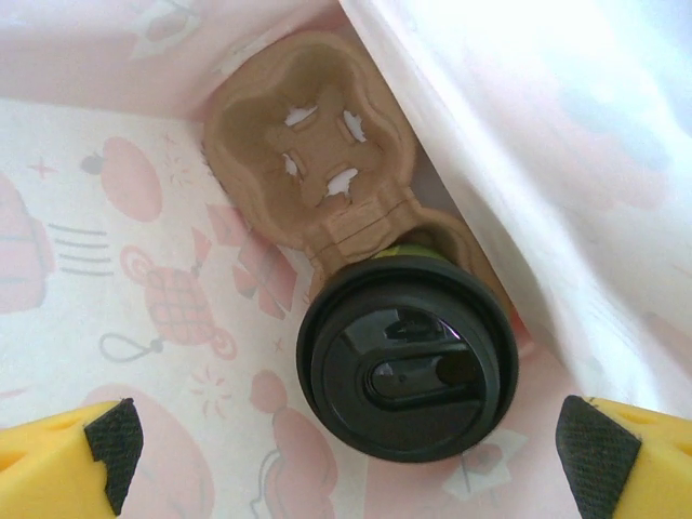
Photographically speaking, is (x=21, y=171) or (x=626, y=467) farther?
(x=21, y=171)

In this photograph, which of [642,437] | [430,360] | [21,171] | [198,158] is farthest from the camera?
[198,158]

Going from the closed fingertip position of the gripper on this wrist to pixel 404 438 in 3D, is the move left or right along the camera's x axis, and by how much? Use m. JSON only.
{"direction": "right", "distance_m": 0.024}

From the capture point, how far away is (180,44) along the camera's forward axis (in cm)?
16.7

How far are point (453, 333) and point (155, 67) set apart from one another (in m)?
0.16

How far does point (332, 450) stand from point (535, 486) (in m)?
0.09

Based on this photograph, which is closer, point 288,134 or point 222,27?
point 222,27

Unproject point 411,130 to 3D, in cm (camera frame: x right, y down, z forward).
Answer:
(3.6, -6.7, 21.7)

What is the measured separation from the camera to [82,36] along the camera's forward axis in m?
0.13

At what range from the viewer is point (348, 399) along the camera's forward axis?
0.17 metres

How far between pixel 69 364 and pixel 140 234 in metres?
0.07

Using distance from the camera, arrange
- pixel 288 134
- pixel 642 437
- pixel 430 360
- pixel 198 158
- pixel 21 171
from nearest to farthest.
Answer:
1. pixel 642 437
2. pixel 21 171
3. pixel 430 360
4. pixel 198 158
5. pixel 288 134

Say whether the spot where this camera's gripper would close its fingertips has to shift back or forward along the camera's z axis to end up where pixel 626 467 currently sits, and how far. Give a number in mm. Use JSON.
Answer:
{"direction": "back", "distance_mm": 21}

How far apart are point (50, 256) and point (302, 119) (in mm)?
178

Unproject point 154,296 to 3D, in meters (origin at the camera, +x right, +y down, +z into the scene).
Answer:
(-0.069, 0.013, 0.157)

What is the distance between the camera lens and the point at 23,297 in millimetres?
113

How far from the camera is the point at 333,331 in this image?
0.16 meters

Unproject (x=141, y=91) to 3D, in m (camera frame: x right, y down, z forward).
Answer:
(-0.086, -0.073, 0.181)

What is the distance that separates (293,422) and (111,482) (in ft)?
0.36

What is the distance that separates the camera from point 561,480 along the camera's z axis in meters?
0.15

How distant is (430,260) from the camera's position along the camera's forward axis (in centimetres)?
16.0

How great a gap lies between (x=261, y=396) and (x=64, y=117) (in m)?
0.13

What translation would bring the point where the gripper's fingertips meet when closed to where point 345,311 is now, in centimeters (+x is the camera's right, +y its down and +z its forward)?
(0.0, -1.6, 6.6)

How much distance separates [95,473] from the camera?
0.08 metres

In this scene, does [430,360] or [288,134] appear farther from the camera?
[288,134]

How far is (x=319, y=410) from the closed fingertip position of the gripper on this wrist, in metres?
0.09

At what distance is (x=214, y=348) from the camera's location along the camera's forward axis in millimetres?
171
